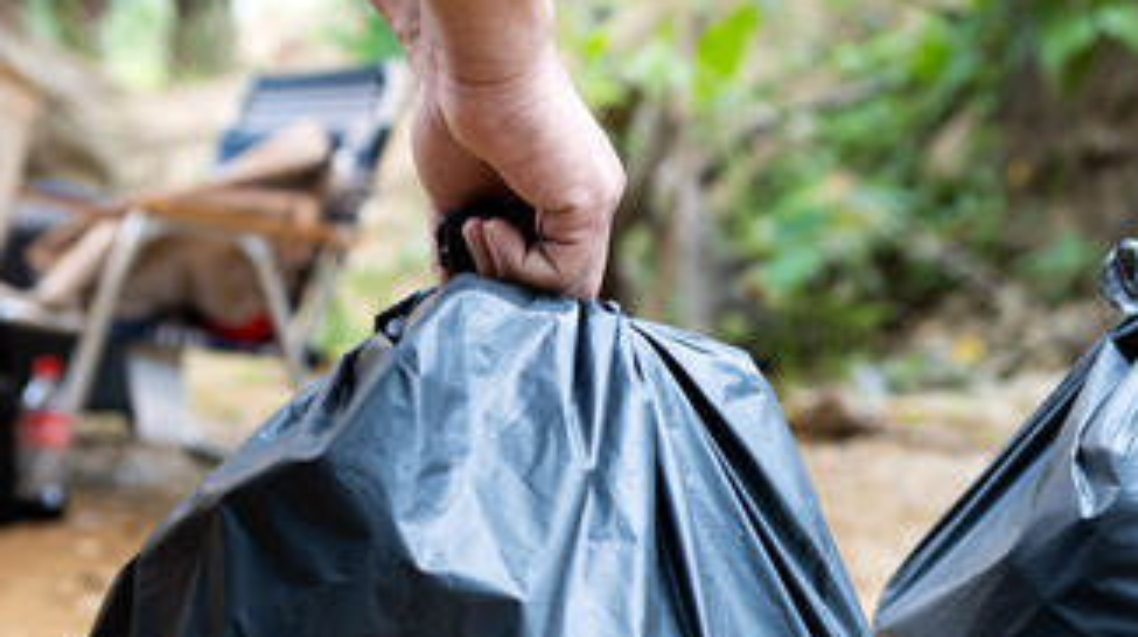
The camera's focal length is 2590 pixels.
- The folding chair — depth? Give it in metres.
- about 3.41 m
